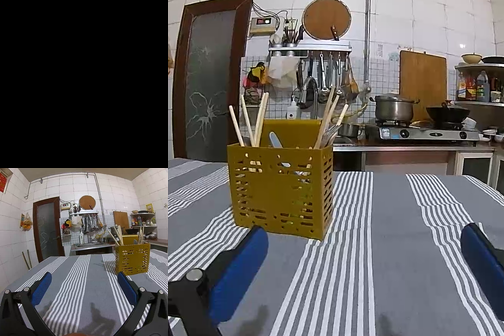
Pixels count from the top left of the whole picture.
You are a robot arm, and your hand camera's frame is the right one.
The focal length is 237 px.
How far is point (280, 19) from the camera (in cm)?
147.8
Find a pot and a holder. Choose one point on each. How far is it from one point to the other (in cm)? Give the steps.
Pot: at (395, 108), depth ≈ 140.9 cm
Holder: at (282, 190), depth ≈ 31.3 cm
Offset across the image ≈ 46.5 cm
Depth offset = 140.9 − 31.3 = 109.6 cm
Distance = √(offset across the image² + depth offset²) = √(46.5² + 109.6²) = 119.1 cm
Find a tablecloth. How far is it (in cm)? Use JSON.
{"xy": [393, 250], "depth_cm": 29.2}
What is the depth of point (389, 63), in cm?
174.0
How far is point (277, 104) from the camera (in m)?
1.61
